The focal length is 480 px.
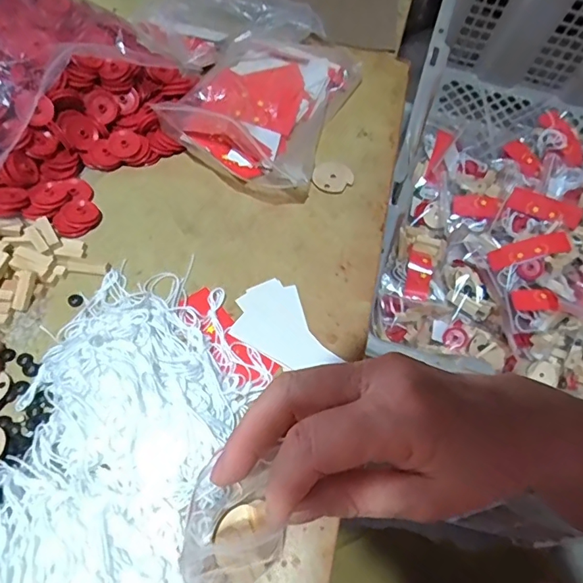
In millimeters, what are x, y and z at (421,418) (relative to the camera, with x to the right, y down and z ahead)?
(49, 48, 181)

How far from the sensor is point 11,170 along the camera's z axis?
1.305 ft

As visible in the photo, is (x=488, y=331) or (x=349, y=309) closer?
(x=349, y=309)

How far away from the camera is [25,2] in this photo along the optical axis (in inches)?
17.37

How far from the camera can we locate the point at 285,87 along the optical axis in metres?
0.49

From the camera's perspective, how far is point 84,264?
384 millimetres

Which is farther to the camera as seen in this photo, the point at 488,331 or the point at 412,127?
the point at 488,331

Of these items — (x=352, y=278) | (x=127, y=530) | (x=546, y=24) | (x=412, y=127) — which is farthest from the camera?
(x=546, y=24)

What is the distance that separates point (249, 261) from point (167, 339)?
10.6cm

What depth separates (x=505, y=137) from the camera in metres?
0.67

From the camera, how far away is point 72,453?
0.30 metres

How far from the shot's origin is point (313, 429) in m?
0.19

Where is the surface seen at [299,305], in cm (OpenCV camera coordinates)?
(0.7, 1.1, 38.5)

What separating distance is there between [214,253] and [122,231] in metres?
0.08

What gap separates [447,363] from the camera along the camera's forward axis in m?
0.46

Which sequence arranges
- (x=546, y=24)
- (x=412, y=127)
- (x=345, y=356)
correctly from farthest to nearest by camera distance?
(x=546, y=24) > (x=412, y=127) > (x=345, y=356)

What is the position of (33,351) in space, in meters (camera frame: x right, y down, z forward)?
(-0.186, 0.043, 0.349)

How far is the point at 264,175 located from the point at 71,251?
182 mm

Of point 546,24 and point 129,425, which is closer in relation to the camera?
point 129,425

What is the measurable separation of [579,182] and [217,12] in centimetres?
46.8

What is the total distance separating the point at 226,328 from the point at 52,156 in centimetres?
22.1

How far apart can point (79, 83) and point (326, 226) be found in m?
0.26

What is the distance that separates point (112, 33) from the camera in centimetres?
44.7
